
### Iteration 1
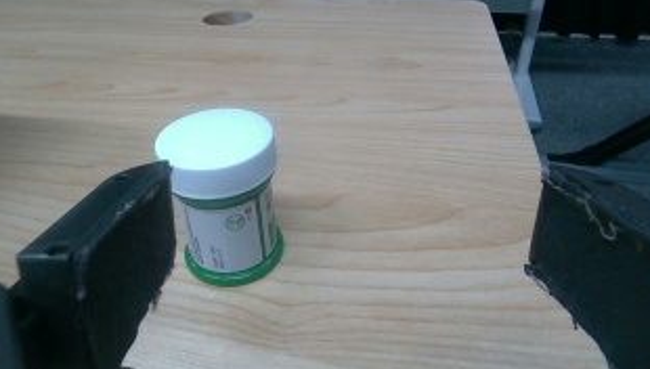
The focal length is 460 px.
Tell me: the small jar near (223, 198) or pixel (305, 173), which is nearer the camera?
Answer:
the small jar near (223, 198)

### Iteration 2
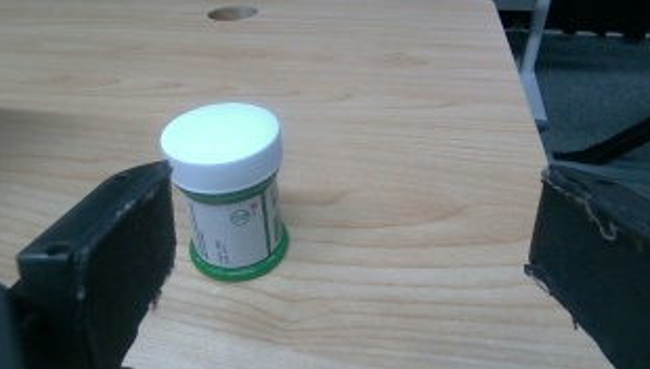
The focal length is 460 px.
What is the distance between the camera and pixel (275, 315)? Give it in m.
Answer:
0.155 metres

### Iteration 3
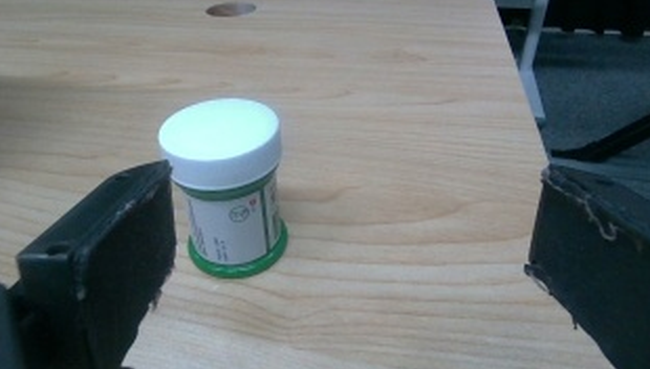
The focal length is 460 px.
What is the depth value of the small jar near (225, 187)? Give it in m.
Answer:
0.139 metres
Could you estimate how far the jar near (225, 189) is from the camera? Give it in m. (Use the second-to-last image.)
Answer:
0.141 metres

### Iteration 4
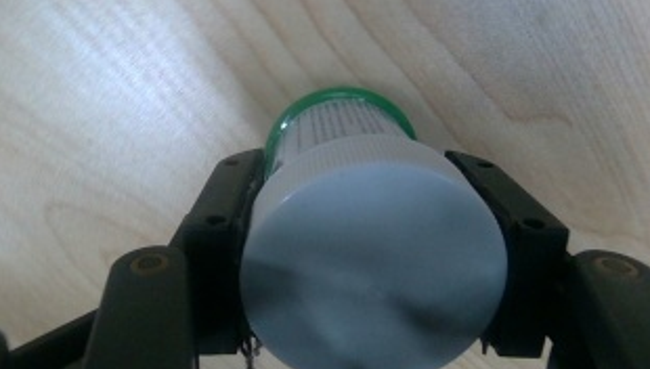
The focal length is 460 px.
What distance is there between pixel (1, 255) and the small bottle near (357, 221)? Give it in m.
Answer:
0.119 metres
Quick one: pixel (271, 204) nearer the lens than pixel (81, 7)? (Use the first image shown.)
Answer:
yes

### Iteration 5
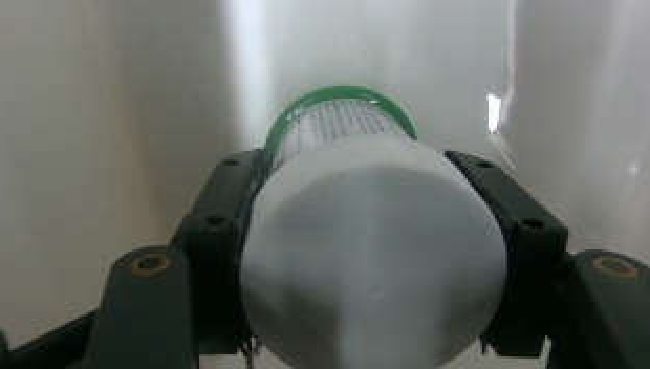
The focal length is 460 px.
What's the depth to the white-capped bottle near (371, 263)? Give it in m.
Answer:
0.073 metres
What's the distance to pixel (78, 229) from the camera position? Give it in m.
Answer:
0.143 metres
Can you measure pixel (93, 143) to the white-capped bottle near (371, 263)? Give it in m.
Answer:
0.097 metres
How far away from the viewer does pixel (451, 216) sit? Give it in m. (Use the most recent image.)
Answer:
0.071 metres
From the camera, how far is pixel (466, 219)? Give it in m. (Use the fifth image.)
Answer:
0.072 metres
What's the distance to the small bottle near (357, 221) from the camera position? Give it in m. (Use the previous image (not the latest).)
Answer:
0.066 metres
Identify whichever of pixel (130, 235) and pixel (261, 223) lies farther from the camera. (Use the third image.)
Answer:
pixel (261, 223)
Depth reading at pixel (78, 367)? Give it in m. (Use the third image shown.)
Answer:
0.067 metres
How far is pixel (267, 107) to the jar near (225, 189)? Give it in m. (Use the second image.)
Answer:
0.142 metres
